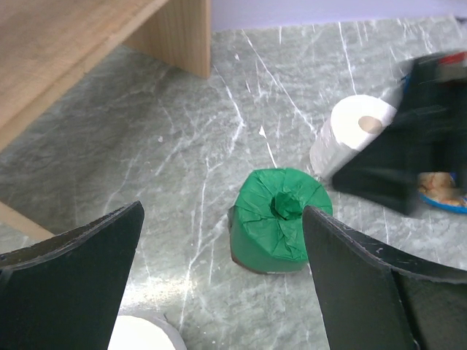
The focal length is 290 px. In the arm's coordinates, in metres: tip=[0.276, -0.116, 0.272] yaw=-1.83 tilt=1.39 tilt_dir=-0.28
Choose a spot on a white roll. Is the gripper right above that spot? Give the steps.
White roll: at (360, 117)
Spot straight below the gripper: (209, 286)
Offset right in the image ≈ 0.205 m
Offset up in the image ≈ 0.220 m
Image right, in the arm's axes = (cos(yaw), sin(yaw)) = (cos(-1.83), sin(-1.83)) = (-0.256, -0.967)
Image up, in the arm's axes = (-sin(yaw), cos(yaw)) = (0.967, -0.256)
Move = offset right × image right + offset up × image up = 0.205 × (-0.256, -0.967) + 0.220 × (0.967, -0.256) = (0.160, -0.255) m
New position = tip + move = (0.276, -0.116) + (0.160, -0.255) = (0.436, -0.371) m
Length of the move = √(0.160² + (-0.255)²) = 0.301 m
Lined up (within 0.02 m)? 0.301 ≥ 0.02, so no
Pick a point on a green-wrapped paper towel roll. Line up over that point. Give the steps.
Green-wrapped paper towel roll: at (265, 216)
Spot straight below the gripper: (209, 286)
Offset right in the image ≈ 0.056 m
Offset up in the image ≈ 0.058 m
Image right, in the arm's axes = (cos(yaw), sin(yaw)) = (cos(-1.83), sin(-1.83)) = (-0.256, -0.967)
Image up, in the arm's axes = (-sin(yaw), cos(yaw)) = (0.967, -0.256)
Move = offset right × image right + offset up × image up = 0.056 × (-0.256, -0.967) + 0.058 × (0.967, -0.256) = (0.042, -0.069) m
New position = tip + move = (0.276, -0.116) + (0.042, -0.069) = (0.318, -0.185) m
Length of the move = √(0.042² + (-0.069)²) = 0.081 m
Lined up to begin with (within 0.02 m)? 0.081 ≥ 0.02, so no
